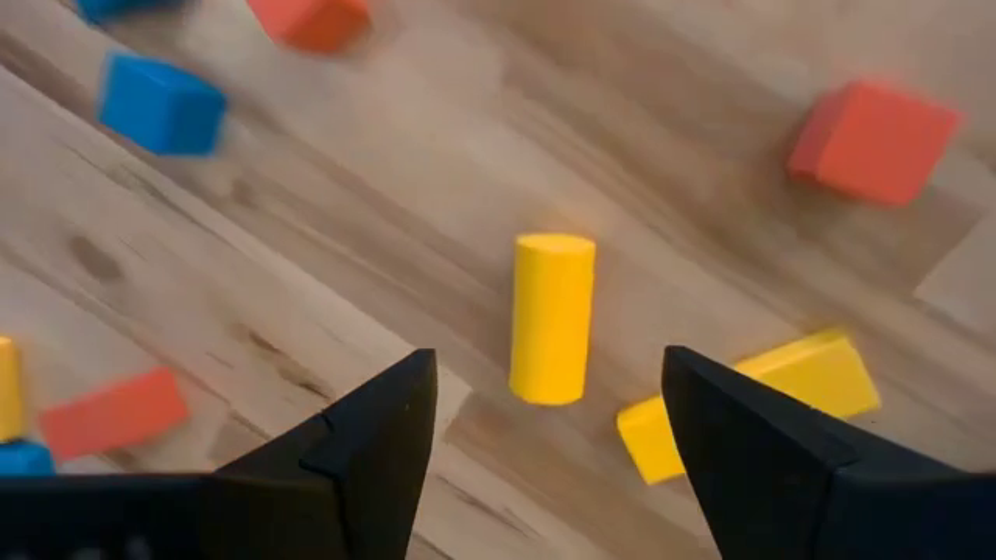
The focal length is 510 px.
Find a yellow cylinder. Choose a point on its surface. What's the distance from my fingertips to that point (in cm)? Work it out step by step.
Where the fingertips would meet: pixel (557, 368), depth ≈ 10.9 cm
Yellow cylinder: pixel (554, 255), depth ≈ 17.7 cm
Ahead = object depth - fingertip depth = 17.7 - 10.9 = 6.8 cm
Right of the fingertips ≈ 0.6 cm
Down from the fingertips ≈ -2.7 cm
Distance = √(ahead² + right² + down²) = √(6.8² + 0.6² + (-2.7)²) = 7.3 cm
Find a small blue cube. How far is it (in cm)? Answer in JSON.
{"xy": [164, 108], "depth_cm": 19.8}
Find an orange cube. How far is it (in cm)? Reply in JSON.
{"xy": [876, 133], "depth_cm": 14.6}
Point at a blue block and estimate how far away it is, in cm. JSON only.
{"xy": [25, 458], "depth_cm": 29.3}
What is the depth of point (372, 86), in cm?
21.0
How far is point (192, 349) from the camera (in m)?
0.261
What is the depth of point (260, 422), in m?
0.263
